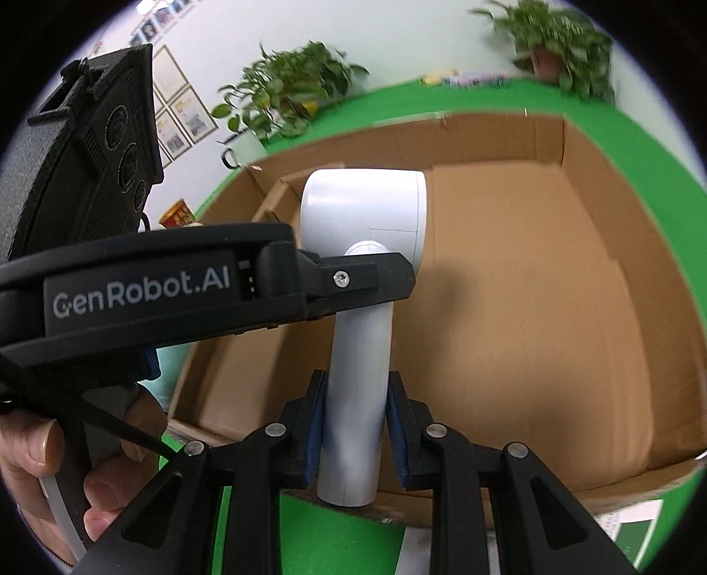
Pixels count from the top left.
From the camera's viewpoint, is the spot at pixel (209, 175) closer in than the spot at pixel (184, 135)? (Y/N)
N
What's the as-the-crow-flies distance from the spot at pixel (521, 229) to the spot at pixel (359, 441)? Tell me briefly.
Best guess: 8.4 inches.
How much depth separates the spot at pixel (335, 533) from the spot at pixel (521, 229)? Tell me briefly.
2.9 inches behind.
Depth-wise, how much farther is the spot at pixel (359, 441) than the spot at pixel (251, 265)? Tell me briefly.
Estimated 1.3 inches.
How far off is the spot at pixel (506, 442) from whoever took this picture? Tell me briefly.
The depth is 4.8 inches.
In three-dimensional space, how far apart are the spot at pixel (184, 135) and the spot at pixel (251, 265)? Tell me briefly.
Best guess: 67.2 inches.
